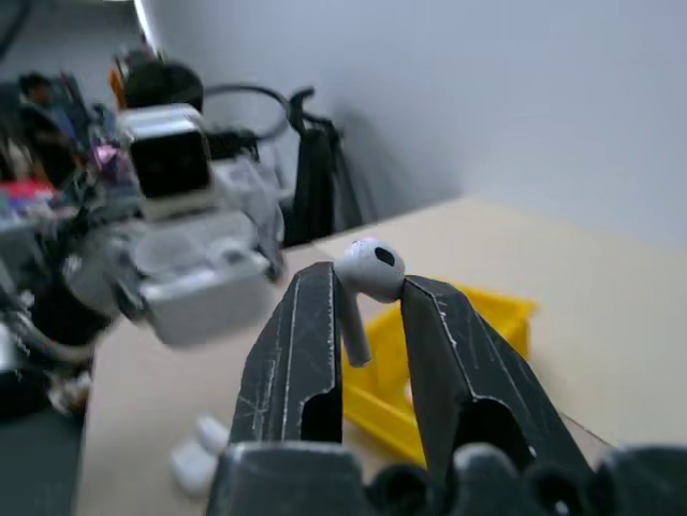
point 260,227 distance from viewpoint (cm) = 23
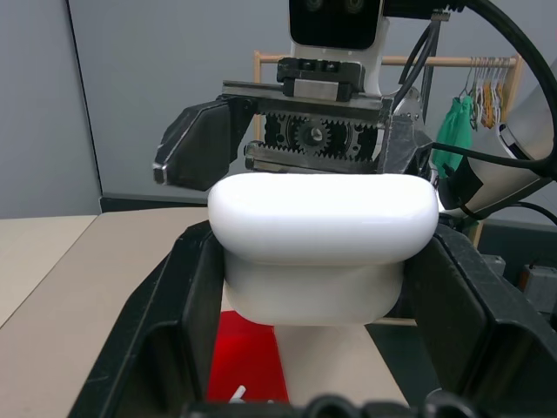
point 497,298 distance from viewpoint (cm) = 6
